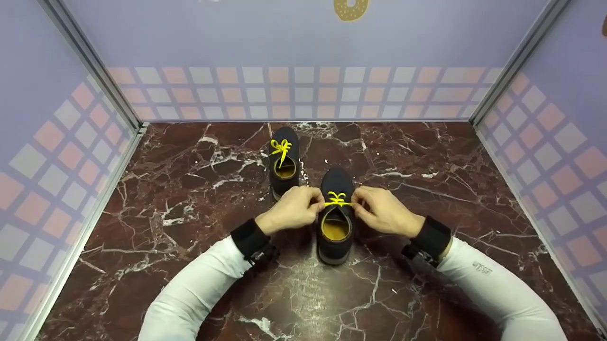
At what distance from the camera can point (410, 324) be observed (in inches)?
19.73

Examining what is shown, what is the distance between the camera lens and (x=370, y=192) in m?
0.545

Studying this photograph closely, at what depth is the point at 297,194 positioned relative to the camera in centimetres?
52.0

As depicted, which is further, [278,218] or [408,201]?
[408,201]

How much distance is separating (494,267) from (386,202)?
211mm

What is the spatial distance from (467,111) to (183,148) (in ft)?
3.184

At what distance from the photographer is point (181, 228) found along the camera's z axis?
2.019ft

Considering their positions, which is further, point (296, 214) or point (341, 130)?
point (341, 130)

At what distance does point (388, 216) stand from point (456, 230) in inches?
10.10

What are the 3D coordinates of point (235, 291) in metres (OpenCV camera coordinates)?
(-0.152, 0.250, 0.535)

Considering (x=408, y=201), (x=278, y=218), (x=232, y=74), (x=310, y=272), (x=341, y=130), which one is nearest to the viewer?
(x=278, y=218)

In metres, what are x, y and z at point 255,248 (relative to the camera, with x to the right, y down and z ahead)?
(-0.095, 0.138, 0.472)

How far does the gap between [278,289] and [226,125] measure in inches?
21.86

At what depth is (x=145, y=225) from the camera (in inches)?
24.32

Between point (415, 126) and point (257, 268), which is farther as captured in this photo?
point (415, 126)

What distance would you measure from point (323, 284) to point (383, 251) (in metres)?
0.164

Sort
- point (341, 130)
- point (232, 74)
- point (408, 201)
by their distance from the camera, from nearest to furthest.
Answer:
point (408, 201), point (232, 74), point (341, 130)

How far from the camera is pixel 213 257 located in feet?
1.451

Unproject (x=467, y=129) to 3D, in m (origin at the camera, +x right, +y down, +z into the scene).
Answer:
(0.553, -0.157, 0.850)

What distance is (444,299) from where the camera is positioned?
1.742 ft

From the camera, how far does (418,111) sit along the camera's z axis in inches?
34.80

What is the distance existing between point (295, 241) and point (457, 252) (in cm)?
33.6

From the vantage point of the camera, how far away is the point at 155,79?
2.472ft
